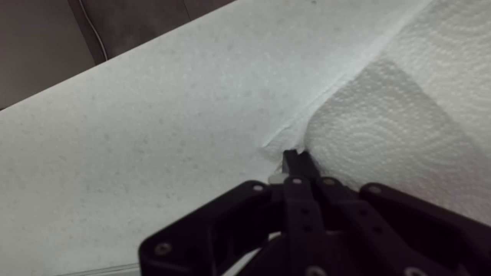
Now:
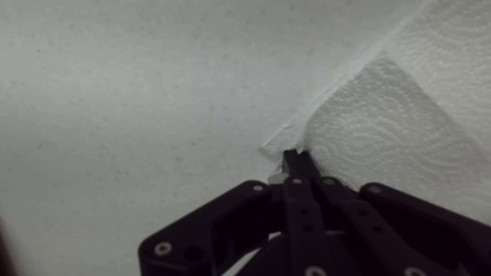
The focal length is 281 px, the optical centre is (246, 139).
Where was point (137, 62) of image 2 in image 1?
out of view
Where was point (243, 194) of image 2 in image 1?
on the gripper
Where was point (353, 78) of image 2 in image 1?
moved
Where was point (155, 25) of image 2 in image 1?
out of view
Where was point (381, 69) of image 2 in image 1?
moved
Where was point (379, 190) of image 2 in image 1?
on the gripper
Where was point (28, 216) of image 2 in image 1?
out of view
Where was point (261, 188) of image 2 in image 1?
on the gripper
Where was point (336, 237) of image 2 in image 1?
on the gripper
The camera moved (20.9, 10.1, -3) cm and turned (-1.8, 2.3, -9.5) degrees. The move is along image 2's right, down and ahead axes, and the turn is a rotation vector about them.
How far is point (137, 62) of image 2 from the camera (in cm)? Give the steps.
Match in image 1: out of view, so can't triangulate
Depth ≈ 18.6 cm
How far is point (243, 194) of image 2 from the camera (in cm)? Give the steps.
Match in image 1: it moves with the camera, so can't triangulate
Depth ≈ 11.5 cm
